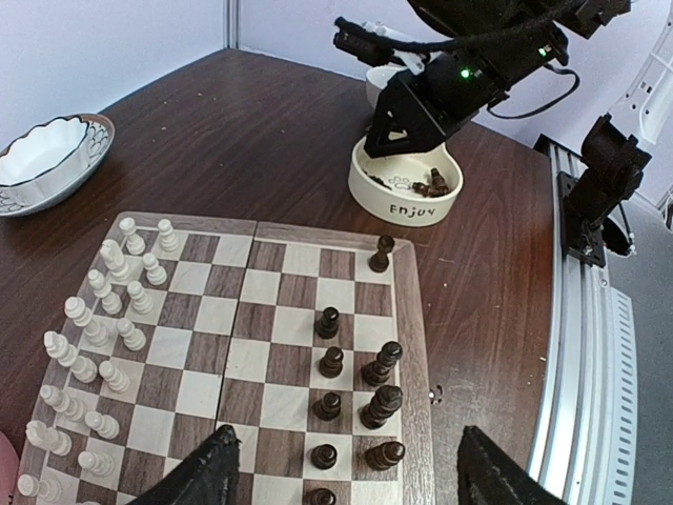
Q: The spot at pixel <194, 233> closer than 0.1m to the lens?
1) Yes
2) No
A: 2
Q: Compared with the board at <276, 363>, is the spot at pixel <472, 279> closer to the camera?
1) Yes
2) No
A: 2
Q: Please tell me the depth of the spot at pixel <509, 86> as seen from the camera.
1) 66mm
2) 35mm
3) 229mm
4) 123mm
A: 3
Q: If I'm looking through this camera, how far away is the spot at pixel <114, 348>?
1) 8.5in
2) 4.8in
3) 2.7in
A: 1
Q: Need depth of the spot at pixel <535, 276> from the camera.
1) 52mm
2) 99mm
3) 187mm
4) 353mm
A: 4
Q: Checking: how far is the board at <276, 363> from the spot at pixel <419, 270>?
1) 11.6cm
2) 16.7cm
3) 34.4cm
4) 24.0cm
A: 2
